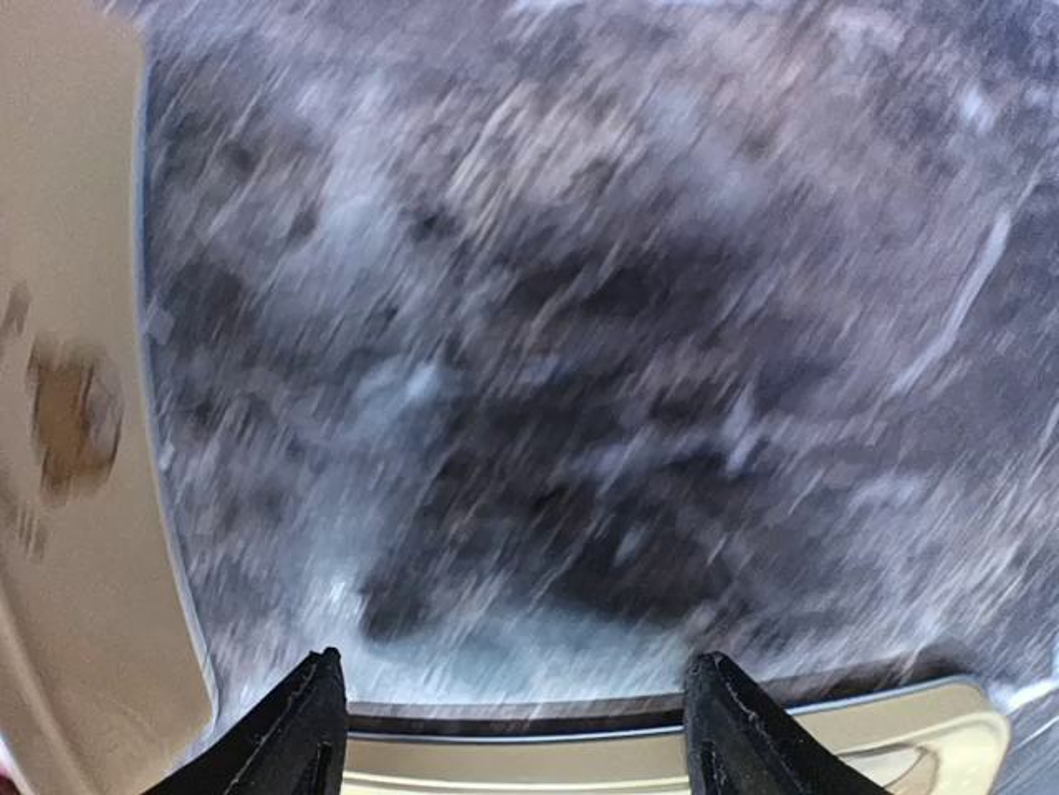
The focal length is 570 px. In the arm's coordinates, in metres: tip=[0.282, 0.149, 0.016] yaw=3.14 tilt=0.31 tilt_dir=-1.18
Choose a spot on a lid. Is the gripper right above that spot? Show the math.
Lid: pixel (105, 686)
Going straight down, the gripper lands at: (520, 667)
Error right in the picture ≈ -0.070 m
Error up in the picture ≈ 0.005 m (measured in the arm's xy plane; from this camera angle, the point appears below the landing spot)
Picture right, in the arm's axes = (cos(yaw), sin(yaw)) = (cos(3.14), sin(3.14)) = (-1.000, 0.002)
Picture up, in the arm's axes = (-sin(yaw), cos(yaw)) = (-0.002, -1.000)
Move = error right · picture right + error up · picture up = -0.070 · (-1.000, 0.002) + 0.005 · (-0.002, -1.000) = (0.070, -0.005) m
Target = tip + move = (0.282, 0.149) + (0.070, -0.005) = (0.352, 0.144) m
Length of the move = √(0.070² + (-0.005)²) = 0.070 m
Lined up (within 0.02 m)? 0.070 ≥ 0.02, so no
